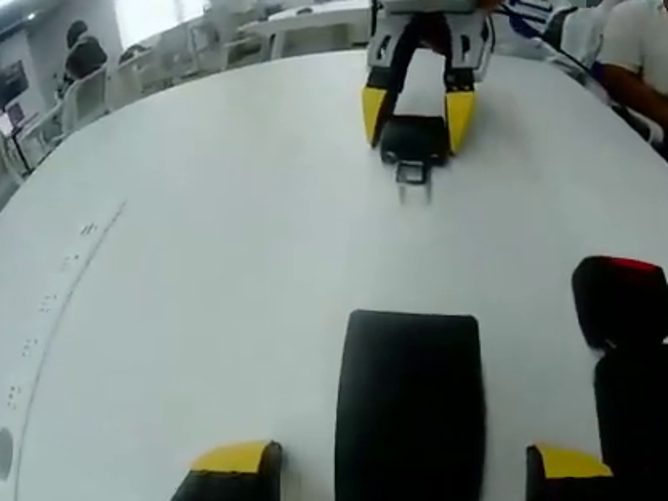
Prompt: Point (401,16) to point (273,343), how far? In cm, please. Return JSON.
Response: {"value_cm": 27.6}

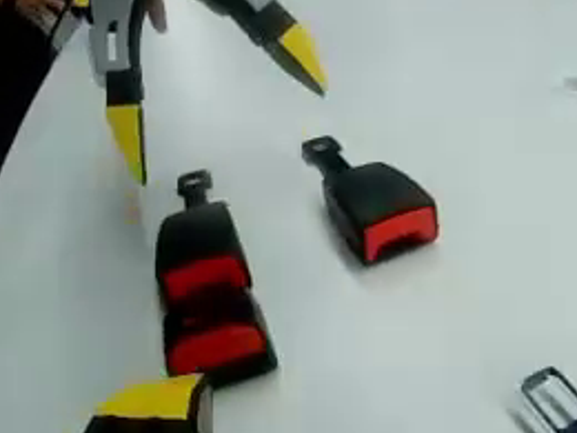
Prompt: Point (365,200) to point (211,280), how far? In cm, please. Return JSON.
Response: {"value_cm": 10.2}

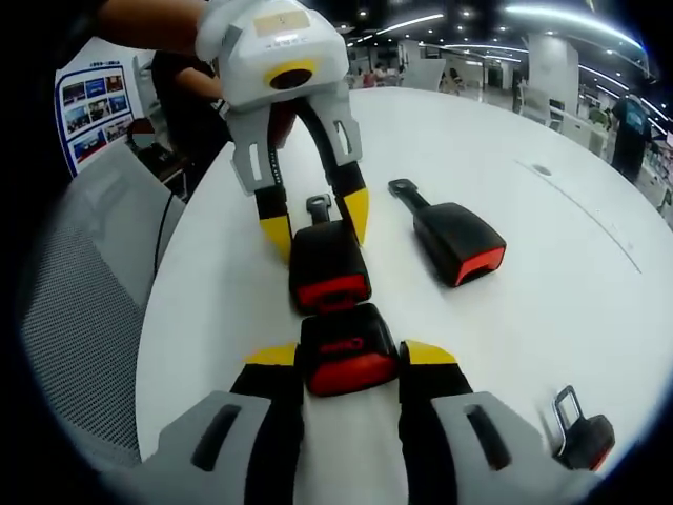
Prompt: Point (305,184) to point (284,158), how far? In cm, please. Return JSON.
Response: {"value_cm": 14.9}

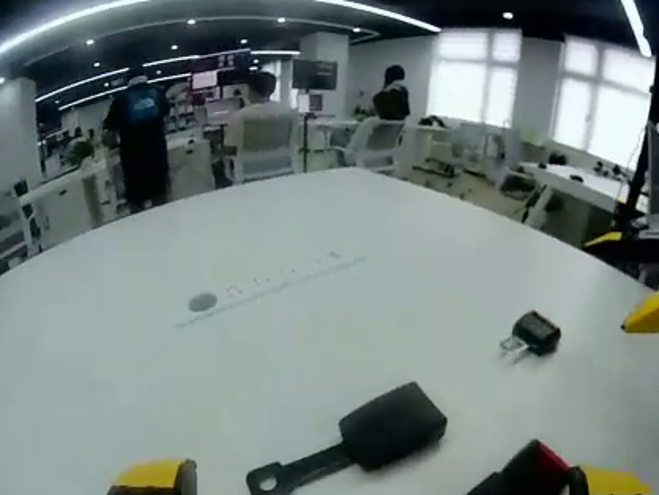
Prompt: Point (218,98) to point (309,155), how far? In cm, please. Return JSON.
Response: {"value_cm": 112.9}

